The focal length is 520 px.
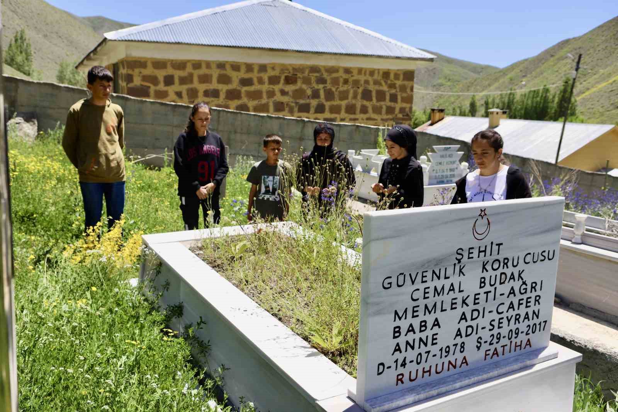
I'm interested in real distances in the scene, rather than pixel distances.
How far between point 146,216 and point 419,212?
486 cm

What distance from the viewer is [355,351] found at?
121 inches

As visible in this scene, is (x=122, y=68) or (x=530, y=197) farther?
(x=122, y=68)

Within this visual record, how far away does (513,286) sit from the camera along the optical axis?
2951 millimetres

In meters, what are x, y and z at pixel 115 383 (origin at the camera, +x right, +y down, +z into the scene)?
(-1.09, 1.00, 2.94)

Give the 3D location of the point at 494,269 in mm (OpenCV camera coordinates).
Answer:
(1015, 349, 2840)

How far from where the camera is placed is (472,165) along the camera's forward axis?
38.9 feet

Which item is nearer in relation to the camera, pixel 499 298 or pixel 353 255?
pixel 499 298

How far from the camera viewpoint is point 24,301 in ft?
13.0

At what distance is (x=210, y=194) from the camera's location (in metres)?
5.38

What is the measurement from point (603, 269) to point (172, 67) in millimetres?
10381

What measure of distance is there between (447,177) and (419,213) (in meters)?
8.51

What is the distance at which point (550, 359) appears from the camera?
312 centimetres

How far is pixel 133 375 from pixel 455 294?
1.92m

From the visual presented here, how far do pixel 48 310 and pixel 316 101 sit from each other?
11099mm

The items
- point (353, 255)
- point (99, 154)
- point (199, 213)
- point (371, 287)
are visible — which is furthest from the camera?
point (199, 213)

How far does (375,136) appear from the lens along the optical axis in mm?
12336

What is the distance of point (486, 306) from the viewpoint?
2.84 m

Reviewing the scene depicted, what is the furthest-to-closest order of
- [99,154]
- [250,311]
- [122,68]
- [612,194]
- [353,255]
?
[122,68], [612,194], [99,154], [353,255], [250,311]

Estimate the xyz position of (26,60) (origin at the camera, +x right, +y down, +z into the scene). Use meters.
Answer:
(-41.14, -21.09, 75.69)

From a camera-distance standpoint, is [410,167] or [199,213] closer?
[410,167]

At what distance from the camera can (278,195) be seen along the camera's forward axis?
5379 mm

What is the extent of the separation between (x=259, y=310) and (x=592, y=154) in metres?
37.8
